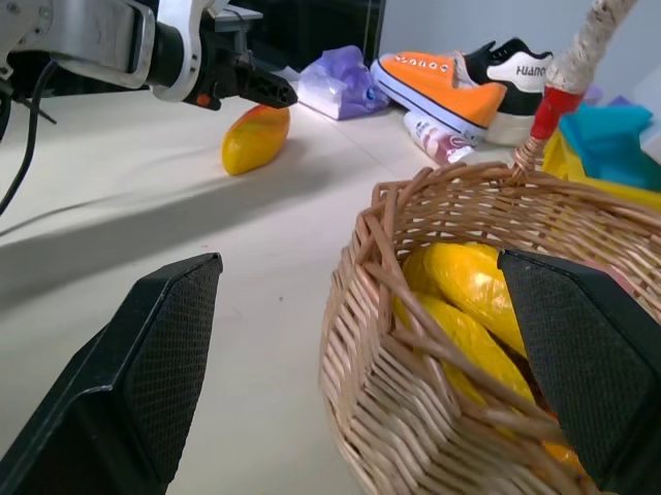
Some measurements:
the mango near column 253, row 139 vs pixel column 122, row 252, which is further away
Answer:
mango near column 253, row 139
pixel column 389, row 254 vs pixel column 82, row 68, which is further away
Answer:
pixel column 82, row 68
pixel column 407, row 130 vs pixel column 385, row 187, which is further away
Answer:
pixel column 407, row 130
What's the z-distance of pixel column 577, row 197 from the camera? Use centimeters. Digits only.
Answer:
24.4
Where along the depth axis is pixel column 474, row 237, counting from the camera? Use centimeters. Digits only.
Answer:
26.8
